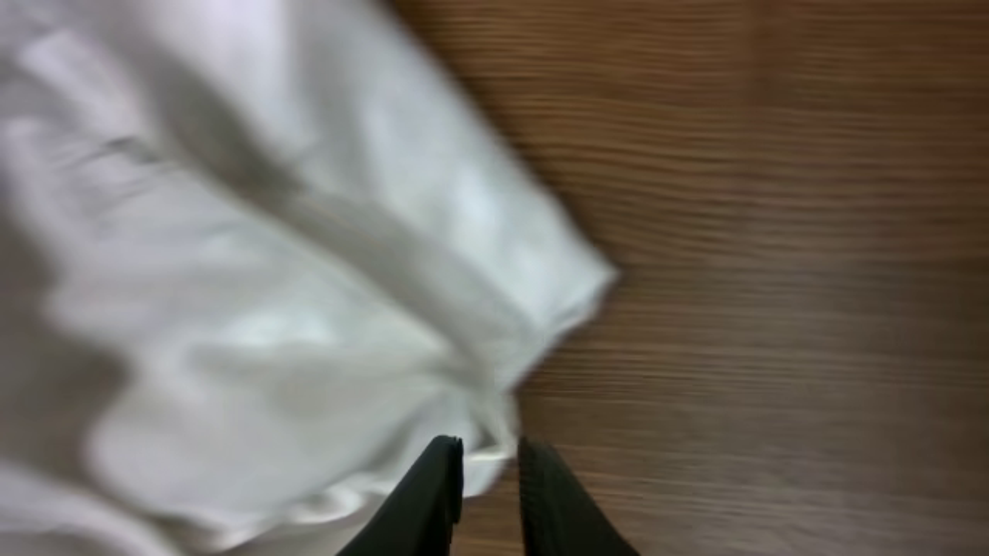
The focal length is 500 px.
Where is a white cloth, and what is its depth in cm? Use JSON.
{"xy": [325, 271], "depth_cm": 14.9}
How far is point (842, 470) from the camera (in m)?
0.153
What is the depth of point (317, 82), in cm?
14.8
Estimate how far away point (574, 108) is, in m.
0.149
